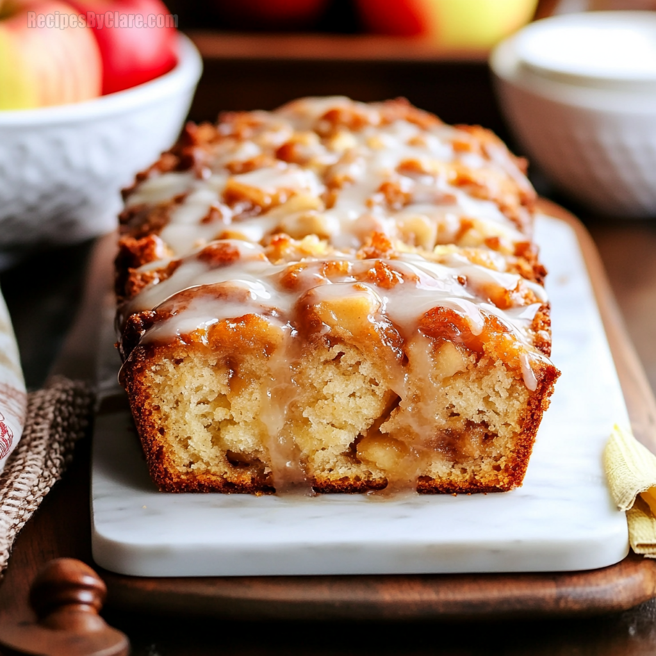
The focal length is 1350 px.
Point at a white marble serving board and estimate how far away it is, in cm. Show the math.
Location: (394, 524)
Edge pixels: (96, 551), (627, 421)
Span in the image = √((627 - 96)² + (551 - 421)²) = 547 px
Physical span ≈ 14.5 cm
Distance = focal length · physical span / span in the image = 1350 · 14.5 / 547 = 35.8 cm
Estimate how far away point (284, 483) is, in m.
0.37
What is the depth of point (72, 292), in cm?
52.2
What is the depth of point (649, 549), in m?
0.35
